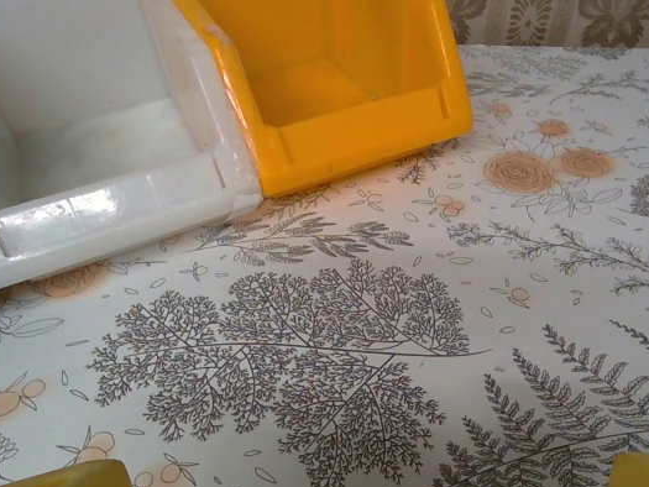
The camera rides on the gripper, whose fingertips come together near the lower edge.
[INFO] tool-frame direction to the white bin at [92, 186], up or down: up
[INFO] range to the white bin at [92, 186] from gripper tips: 7.0 inches
